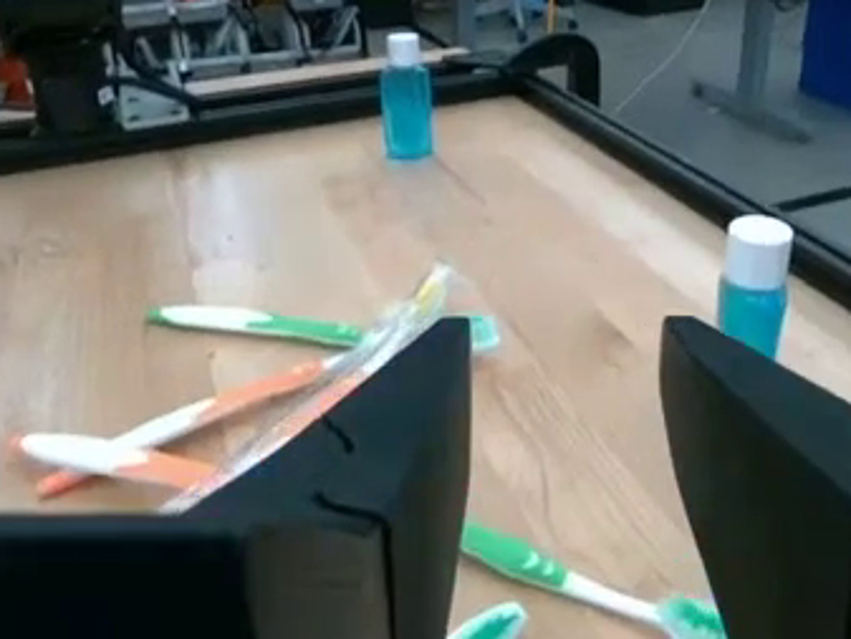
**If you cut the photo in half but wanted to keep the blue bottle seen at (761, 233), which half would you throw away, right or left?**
left

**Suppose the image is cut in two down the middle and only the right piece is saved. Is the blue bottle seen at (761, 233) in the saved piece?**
yes

